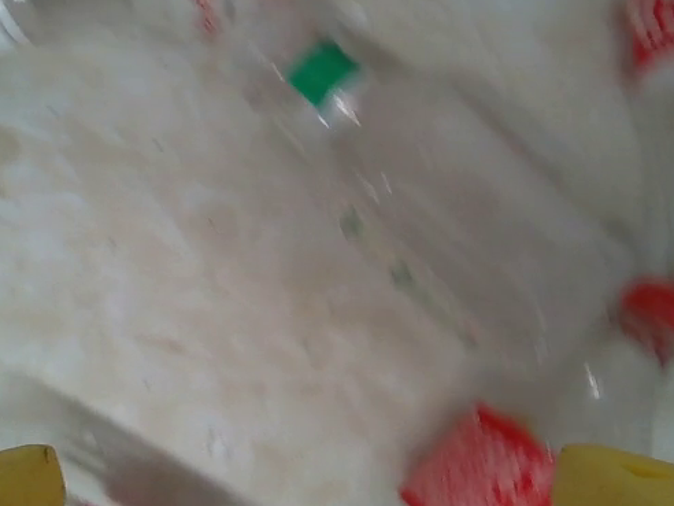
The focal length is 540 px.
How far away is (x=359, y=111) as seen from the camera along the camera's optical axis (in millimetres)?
194

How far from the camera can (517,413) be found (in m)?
0.210

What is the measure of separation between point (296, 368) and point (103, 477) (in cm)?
8.9

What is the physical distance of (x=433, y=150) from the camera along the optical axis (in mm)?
196

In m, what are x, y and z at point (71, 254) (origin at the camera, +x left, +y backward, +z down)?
(0.109, -0.216, 0.001)

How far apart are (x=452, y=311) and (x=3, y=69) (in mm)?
208

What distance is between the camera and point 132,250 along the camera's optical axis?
21.9cm

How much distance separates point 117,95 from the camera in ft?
0.739

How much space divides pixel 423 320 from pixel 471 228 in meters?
0.055

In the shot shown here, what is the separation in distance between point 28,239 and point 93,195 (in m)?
0.032

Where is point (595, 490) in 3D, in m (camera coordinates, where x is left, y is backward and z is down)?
(-0.039, -0.083, 0.036)

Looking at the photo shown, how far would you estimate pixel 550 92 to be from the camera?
0.252 m

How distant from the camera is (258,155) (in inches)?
9.08

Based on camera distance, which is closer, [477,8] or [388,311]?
[388,311]

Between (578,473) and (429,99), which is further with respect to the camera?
(429,99)

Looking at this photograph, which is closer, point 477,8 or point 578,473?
point 578,473

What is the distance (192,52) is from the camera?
0.231 m

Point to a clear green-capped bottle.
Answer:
[325,70]
